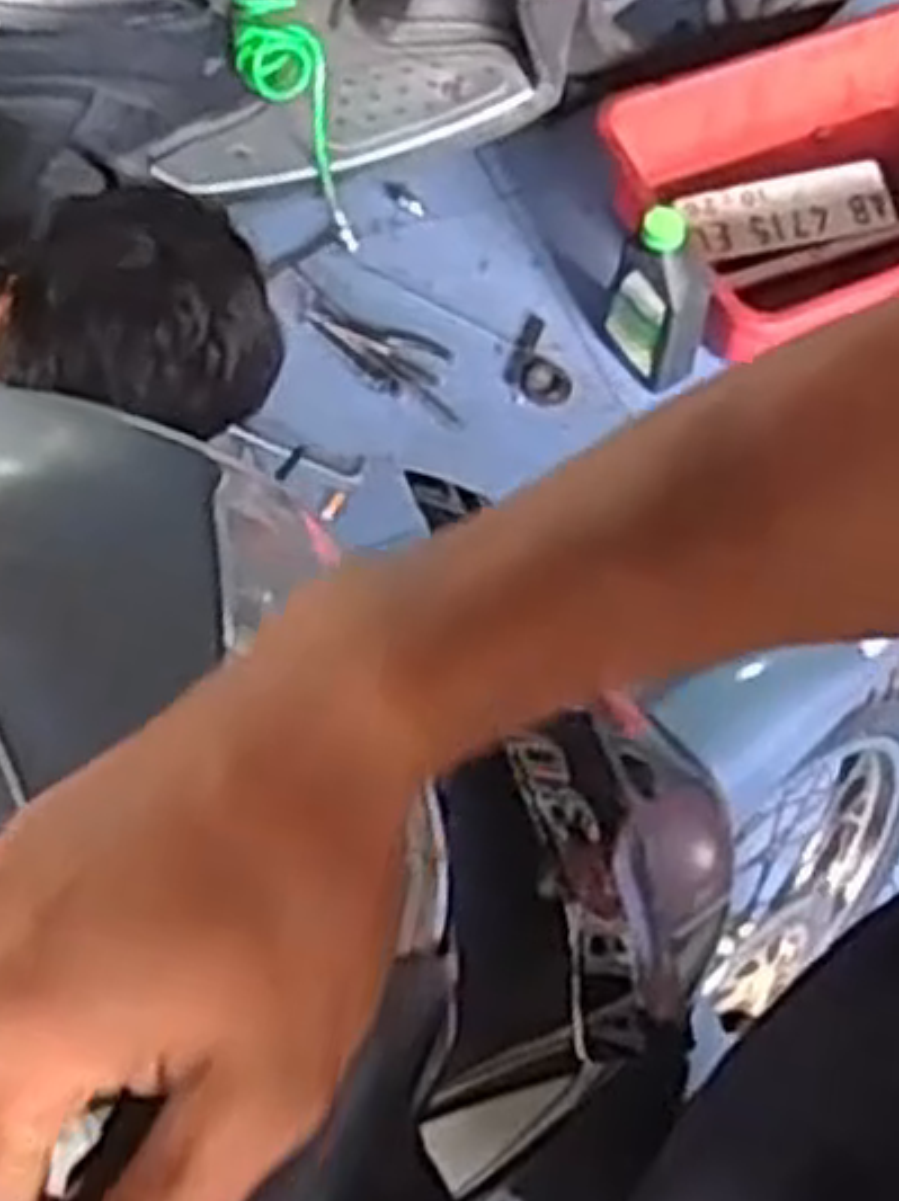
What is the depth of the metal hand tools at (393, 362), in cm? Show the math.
Edges: (311, 306), (459, 421)
Real span ~ 21.7 cm
Span in the image = sqrt((459 - 311)**2 + (421 - 306)**2) = 187 px
Focal length ~ 1620 px
Distance = focal length * real span / span in the image = 1620 * 21.7 / 187 = 188.0 cm
